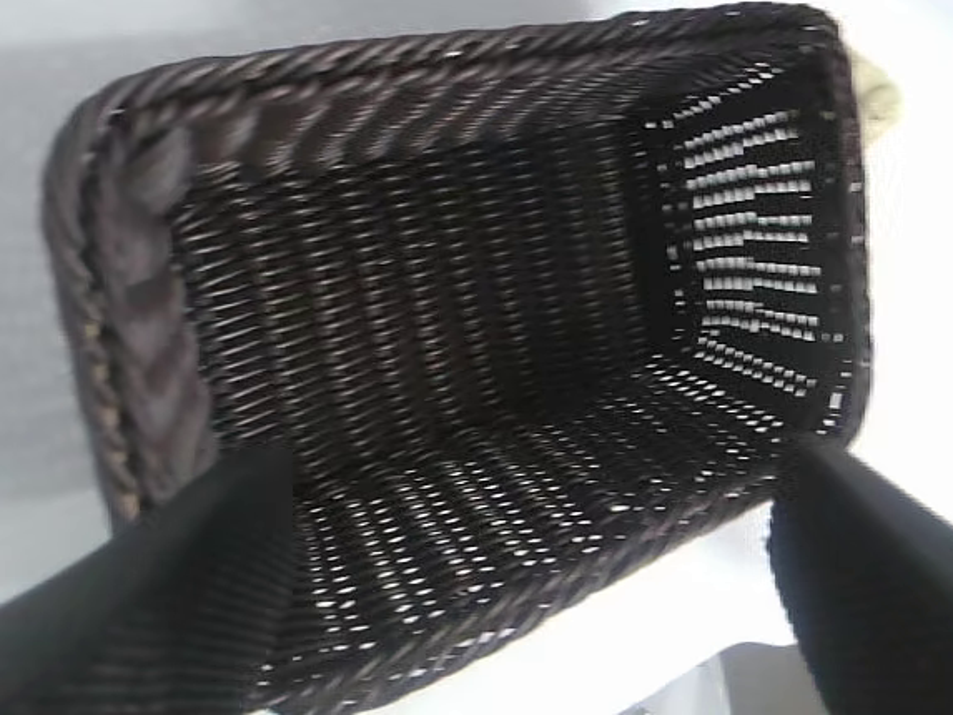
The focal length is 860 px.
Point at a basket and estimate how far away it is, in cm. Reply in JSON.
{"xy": [526, 278], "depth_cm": 38.7}
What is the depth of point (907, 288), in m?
0.559
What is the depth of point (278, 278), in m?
0.332
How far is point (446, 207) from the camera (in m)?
0.365
